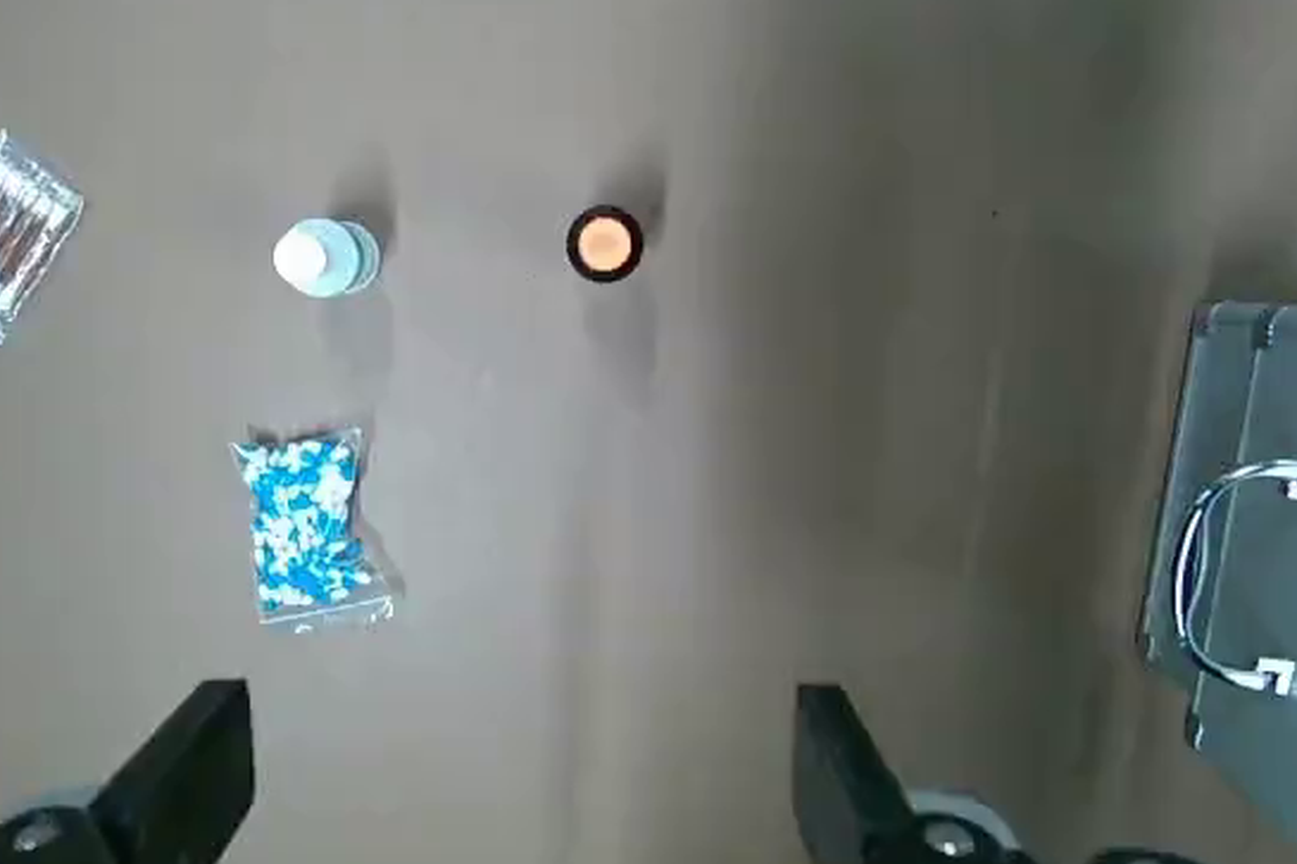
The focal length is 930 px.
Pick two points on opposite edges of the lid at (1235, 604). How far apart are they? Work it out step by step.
Real size ≈ 27.8 cm
Opposite edges: (1235, 301), (1235, 781)
Size in the image = 781 − 301 = 480 px
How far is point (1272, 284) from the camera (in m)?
0.597
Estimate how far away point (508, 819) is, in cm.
66.6
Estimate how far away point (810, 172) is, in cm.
59.1
